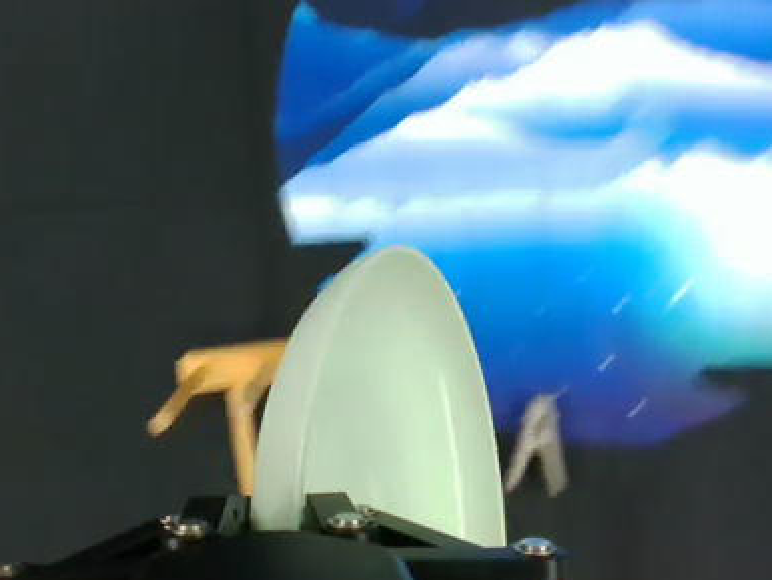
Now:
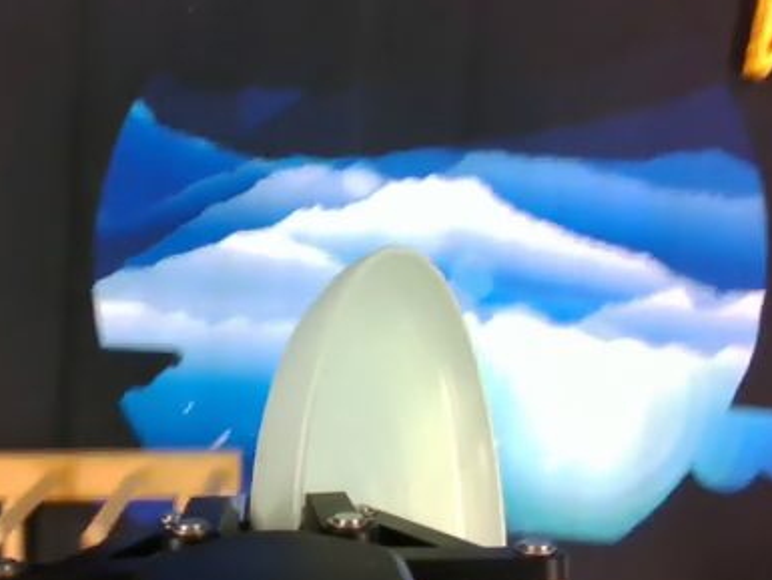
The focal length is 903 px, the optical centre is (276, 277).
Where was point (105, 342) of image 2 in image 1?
[297, 239]
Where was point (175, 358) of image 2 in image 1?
[364, 244]
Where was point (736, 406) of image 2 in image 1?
out of view
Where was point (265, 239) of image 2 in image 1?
[439, 118]
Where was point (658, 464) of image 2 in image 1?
out of view
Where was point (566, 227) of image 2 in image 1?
[744, 59]
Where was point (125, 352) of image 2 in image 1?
[316, 246]
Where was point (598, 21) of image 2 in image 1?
out of view
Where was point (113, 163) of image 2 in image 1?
[283, 68]
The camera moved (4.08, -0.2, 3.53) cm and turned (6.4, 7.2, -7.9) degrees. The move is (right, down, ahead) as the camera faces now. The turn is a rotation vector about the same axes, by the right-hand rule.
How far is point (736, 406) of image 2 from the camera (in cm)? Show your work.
Match in image 1: out of view, so can't triangulate
Depth by eye ≈ 49.0 cm
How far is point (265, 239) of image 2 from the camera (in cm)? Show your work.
Match in image 1: (439, 118)
Lens distortion: small
With the camera's turn undone = (439, 118) rotated by (-6.4, -7.2, 7.9) degrees = (336, 237)
Disparity in x = 336 - 265 = 71 px
Pixels from centre = 336 - 276 = 60 px
Depth = (focal length × move right - pixels from centre × move ahead) / disparity = (903 × 4.08 - 60 × 3.53) / 71 = (3684.24 - 211.8) / 71 = 3472.44 / 71 = 48.9 cm
